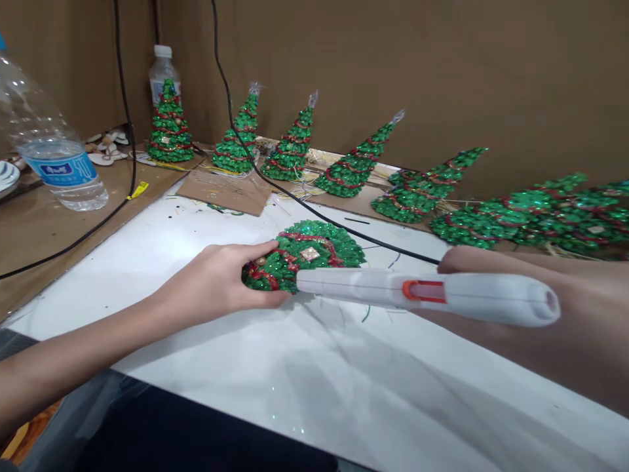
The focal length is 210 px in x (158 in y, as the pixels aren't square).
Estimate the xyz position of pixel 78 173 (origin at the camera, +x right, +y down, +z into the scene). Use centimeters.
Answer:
(-26.1, -10.0, 15.7)

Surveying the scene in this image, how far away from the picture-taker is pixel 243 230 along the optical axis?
1.032ft

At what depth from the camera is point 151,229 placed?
0.775ft

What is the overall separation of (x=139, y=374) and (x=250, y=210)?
12.31 inches

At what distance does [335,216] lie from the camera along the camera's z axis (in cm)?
44.8

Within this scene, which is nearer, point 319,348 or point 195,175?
point 319,348

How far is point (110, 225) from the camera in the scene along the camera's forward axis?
0.206 metres

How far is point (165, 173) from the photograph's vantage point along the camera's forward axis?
325mm

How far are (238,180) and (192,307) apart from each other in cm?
36.2

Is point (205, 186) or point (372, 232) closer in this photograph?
point (205, 186)

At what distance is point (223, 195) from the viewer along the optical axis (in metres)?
0.353

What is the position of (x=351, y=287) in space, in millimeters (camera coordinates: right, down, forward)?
(18, 38, 133)

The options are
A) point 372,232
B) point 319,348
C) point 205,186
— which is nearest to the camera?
point 319,348

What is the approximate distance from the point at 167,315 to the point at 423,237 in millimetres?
468

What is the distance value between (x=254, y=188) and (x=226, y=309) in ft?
1.087

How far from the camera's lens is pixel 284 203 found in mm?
418

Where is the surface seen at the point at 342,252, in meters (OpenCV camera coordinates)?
(0.024, 0.022, 0.236)

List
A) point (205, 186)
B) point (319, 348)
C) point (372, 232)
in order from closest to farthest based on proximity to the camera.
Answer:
point (319, 348), point (205, 186), point (372, 232)

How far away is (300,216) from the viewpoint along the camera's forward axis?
41.1cm

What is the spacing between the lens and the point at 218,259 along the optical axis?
5.90 inches

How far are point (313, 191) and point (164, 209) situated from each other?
1.026 feet

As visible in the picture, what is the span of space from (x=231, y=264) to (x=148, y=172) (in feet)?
1.112
